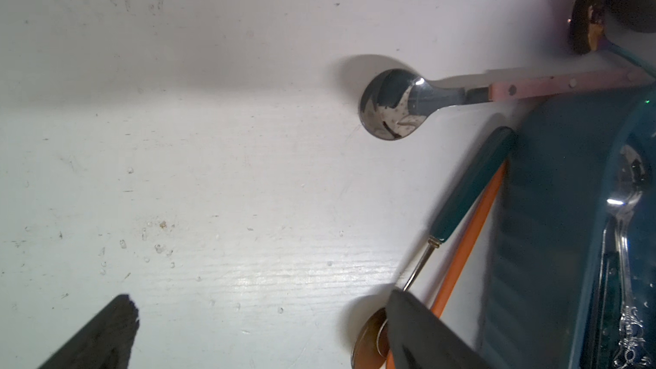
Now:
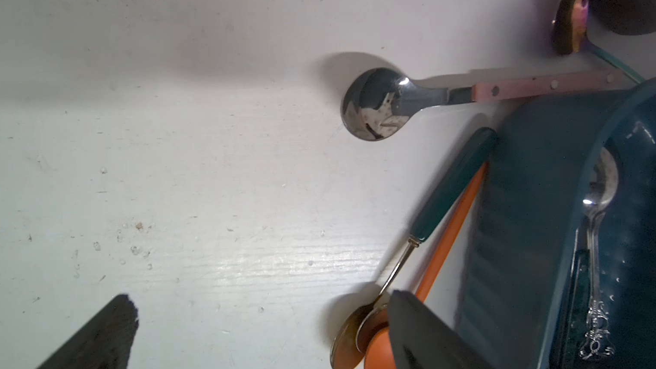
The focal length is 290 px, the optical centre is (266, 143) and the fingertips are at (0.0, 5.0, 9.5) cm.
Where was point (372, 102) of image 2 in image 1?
[389, 101]
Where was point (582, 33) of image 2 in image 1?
[599, 32]
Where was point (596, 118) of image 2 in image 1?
[616, 115]
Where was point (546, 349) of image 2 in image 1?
[576, 357]
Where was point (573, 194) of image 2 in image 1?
[597, 194]
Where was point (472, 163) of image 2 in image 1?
[491, 162]
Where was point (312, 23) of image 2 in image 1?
[329, 27]
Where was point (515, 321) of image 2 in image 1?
[542, 323]
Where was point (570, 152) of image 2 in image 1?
[591, 150]
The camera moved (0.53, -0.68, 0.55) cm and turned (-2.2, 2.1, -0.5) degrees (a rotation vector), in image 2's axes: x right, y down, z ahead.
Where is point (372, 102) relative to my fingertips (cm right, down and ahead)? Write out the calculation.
Match in image 1: (389, 101)
Lens distortion: small
Without the rotation = (389, 101) rotated by (2.2, -2.1, 0.5) degrees = (378, 91)
Shift in y = 91 − 102 = -11 px
Pixels from centre = 91 − 143 = -52 px
Depth = (focal length × move down − pixels from centre × move ahead) / shift = (290 × (-0.68) − (-52) × 0.55) / (-11) = (-197.2 − (-28.6)) / (-11) = -168.6 / (-11) = 15.3 cm
Right of the camera ≈ 5.6 cm
Down from the camera ≈ -2.0 cm
From the fingertips = (right, down, depth) − fingertips = (5.6, -2.0, 15.3) − (0.0, 5.0, 9.5) = (5.6, -7.0, 5.8) cm
If I closed now, would that point be between the fingertips? no
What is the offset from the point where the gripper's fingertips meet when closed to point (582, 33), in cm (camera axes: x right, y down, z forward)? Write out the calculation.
Match in image 1: (599, 32)
Lens distortion: small
Without the rotation = (599, 32) rotated by (2.2, -2.1, 0.5) degrees = (581, 27)
Shift in y = 27 − 33 = -6 px, too small to triangulate
Depth ≈ 18.8 cm
Right of the camera ≈ 20.6 cm
Down from the camera ≈ -6.7 cm
From the fingertips = (right, down, depth) − fingertips = (20.6, -6.7, 18.8) − (0.0, 5.0, 9.5) = (20.6, -11.7, 9.3) cm
If I closed now, would that point be between the fingertips? no
